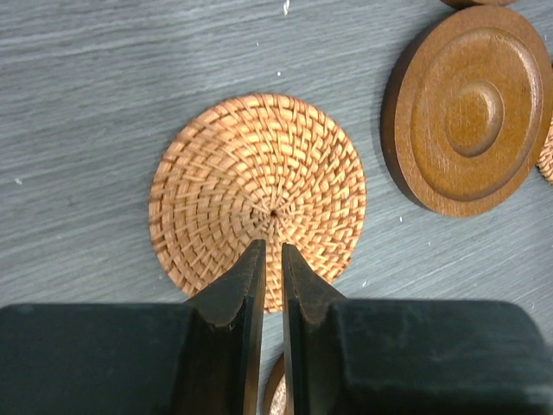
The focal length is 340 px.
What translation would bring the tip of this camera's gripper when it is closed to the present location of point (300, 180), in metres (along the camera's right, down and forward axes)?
(0.013, -0.031, 0.011)

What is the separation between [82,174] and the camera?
13.6 cm

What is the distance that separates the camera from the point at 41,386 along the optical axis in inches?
1.17

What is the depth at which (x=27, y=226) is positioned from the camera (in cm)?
13.4

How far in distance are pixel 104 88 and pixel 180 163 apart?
0.134 ft

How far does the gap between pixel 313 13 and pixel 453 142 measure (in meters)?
0.100

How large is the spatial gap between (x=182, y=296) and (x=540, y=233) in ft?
0.791

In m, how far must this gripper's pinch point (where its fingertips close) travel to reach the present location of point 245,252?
0.025

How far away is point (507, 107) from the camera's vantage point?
0.614 feet

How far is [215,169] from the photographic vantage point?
0.149 meters

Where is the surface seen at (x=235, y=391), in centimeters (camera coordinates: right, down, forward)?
(-0.9, 3.9, 7.2)

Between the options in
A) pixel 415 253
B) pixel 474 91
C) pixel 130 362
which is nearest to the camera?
pixel 130 362

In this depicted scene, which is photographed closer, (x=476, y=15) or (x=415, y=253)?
(x=476, y=15)

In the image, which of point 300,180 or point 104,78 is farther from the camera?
point 300,180

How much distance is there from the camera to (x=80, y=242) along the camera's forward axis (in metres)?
0.142

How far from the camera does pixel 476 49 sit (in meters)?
0.172

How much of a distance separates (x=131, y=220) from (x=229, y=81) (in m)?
0.074

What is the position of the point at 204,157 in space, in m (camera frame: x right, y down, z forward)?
(-0.031, -0.022, 0.147)

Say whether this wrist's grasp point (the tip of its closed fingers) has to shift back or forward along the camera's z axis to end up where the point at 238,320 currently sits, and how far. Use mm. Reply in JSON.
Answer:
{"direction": "back", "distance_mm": 82}

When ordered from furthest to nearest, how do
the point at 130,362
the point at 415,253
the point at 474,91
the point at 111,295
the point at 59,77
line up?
the point at 415,253, the point at 474,91, the point at 111,295, the point at 59,77, the point at 130,362

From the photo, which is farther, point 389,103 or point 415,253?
point 415,253

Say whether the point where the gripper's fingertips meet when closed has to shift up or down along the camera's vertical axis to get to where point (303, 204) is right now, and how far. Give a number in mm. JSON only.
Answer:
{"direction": "up", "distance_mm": 19}

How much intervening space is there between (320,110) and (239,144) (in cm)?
4.3

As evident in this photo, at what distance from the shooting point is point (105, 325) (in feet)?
0.109

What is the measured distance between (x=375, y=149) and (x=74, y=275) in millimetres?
154

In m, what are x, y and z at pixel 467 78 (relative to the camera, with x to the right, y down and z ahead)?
(0.099, -0.068, 0.175)

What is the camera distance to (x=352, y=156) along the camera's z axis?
0.168 m
